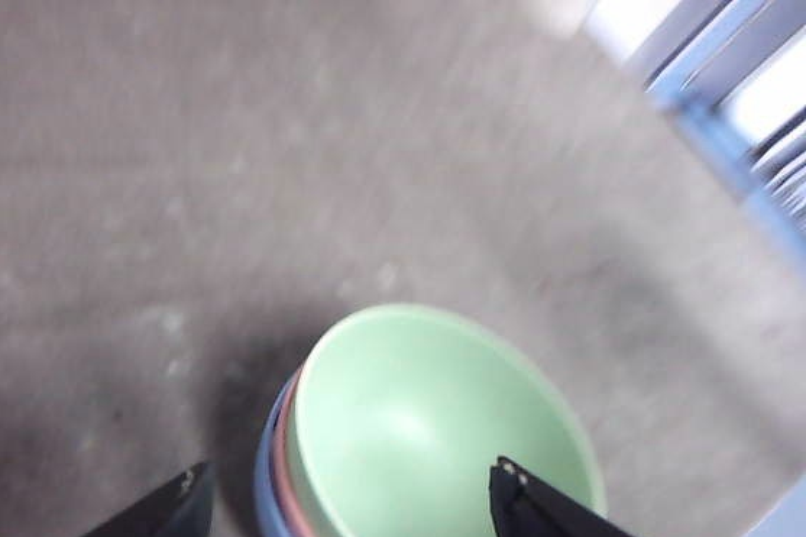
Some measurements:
Operator question: is the green bowl located at column 439, row 450 to the gripper's left in this view? Answer yes or no.
=> No
How much reach is still needed along the approach axis to get level with the green bowl located at column 439, row 450? Reply in plain English.
=> Projected onto the approach axis, the distance from the fingertips to the green bowl located at column 439, row 450 comes to 217 mm.
